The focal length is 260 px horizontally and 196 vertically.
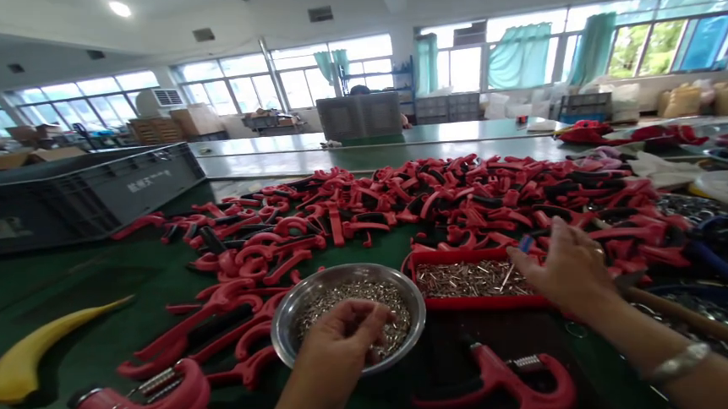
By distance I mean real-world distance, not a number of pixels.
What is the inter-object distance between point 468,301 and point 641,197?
1.567 feet

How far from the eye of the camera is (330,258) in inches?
21.55

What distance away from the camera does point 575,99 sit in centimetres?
451.8

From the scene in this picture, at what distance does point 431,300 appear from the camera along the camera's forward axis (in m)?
0.373

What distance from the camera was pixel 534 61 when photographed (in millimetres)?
4647

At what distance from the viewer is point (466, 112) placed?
4636 millimetres

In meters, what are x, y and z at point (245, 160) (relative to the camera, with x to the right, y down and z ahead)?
(-3.333, -1.653, 7.543)

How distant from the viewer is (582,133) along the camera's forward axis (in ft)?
3.647

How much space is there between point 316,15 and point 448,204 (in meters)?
6.370

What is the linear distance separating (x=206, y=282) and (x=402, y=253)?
15.63 inches

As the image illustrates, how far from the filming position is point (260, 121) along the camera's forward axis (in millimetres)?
6740

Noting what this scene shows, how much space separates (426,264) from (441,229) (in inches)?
5.32

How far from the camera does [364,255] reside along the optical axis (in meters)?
0.551

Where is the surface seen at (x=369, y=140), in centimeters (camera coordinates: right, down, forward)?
(4.2, -62.0, 187.6)

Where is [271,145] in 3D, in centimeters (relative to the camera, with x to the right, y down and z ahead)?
(-236.8, -203.0, 675.2)

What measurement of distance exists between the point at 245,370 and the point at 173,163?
1.037 m

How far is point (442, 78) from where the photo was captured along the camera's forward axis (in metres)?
4.848
